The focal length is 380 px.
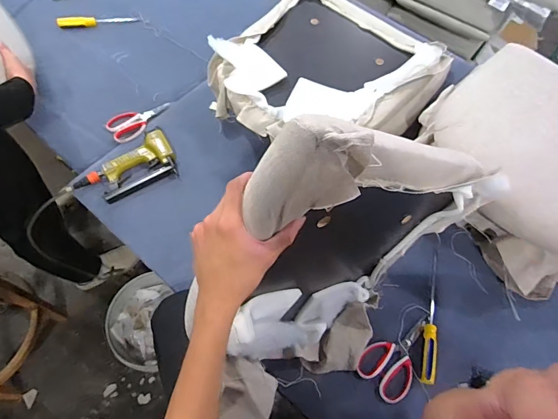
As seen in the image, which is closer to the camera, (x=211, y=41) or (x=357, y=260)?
(x=357, y=260)

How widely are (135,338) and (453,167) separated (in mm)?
1110

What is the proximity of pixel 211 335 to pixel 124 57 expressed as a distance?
103.2 centimetres

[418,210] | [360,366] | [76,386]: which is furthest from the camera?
[76,386]

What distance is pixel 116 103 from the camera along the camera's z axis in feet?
3.524

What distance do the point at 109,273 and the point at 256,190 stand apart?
1398 millimetres

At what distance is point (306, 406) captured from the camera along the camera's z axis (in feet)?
2.358

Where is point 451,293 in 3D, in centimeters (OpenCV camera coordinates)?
(36.8, 18.0, 80.9)

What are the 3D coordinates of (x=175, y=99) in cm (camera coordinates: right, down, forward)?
(-28.8, -30.8, 106.8)

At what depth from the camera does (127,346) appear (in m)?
1.235

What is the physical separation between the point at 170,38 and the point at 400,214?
90.5cm

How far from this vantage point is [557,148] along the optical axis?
69.2 cm

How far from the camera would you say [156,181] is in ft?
3.134

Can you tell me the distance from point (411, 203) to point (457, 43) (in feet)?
4.043

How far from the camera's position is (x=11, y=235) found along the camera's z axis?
1.120m

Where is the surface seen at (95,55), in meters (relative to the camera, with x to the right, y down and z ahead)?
(-0.549, -0.462, 1.151)

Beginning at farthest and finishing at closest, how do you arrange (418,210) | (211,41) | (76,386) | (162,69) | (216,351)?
1. (76,386)
2. (162,69)
3. (211,41)
4. (418,210)
5. (216,351)

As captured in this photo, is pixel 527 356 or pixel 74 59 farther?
pixel 74 59

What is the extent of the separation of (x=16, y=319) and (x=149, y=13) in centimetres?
131.4

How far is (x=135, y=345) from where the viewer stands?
4.096 ft

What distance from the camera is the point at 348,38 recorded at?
100.4cm

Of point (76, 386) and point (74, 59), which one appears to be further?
point (76, 386)

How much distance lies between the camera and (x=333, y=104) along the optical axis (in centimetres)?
88.3
